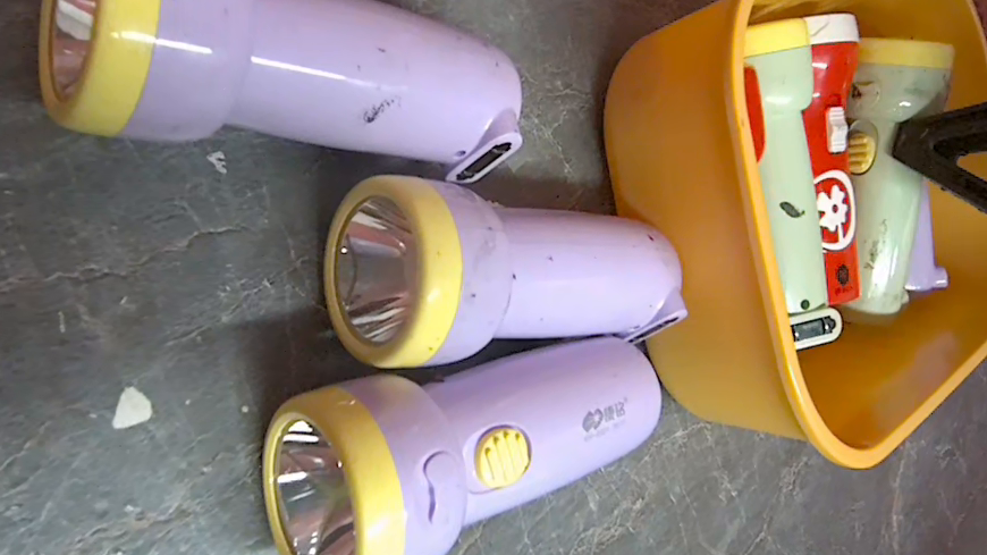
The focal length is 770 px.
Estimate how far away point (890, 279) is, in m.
0.34
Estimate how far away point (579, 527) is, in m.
0.26
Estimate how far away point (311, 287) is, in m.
0.21
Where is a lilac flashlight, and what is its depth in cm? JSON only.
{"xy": [188, 45], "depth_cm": 14.9}
